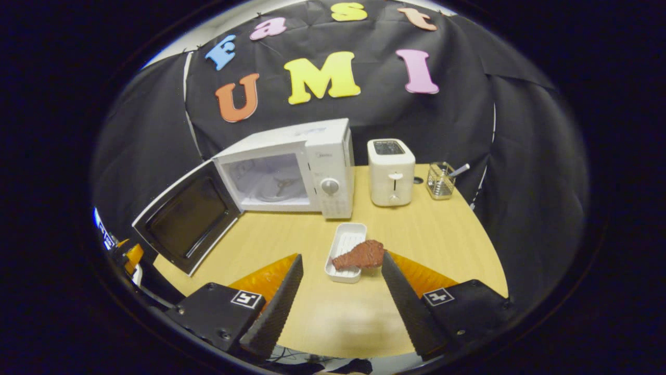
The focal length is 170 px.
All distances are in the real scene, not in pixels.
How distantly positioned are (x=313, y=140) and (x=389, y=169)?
0.695 feet

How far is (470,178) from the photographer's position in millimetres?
753

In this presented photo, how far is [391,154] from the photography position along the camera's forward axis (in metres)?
0.444

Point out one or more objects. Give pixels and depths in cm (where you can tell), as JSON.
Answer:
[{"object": "white microwave oven", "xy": [291, 167]}, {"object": "white toaster", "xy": [392, 172], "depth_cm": 41.7}, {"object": "yellow wooden table", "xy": [442, 234], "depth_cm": 35.3}, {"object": "little white tray", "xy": [345, 250]}, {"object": "small wire basket", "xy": [439, 180]}]

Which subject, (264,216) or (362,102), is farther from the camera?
(362,102)

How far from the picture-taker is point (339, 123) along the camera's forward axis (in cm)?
49.5

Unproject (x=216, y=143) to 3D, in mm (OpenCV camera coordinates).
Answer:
(-794, -370, 850)

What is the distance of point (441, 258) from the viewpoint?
29.5cm

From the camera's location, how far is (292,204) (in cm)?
50.6

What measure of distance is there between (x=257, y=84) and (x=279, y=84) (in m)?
0.124

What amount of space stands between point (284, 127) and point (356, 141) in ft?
1.175

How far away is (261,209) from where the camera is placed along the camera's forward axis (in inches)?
20.83

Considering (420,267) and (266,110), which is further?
(266,110)

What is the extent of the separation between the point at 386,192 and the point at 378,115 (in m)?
0.479

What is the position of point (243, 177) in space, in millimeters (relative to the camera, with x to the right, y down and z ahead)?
(-335, -60, 536)

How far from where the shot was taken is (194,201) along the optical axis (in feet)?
1.130

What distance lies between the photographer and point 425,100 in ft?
1.916

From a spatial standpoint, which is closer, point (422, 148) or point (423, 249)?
point (423, 249)
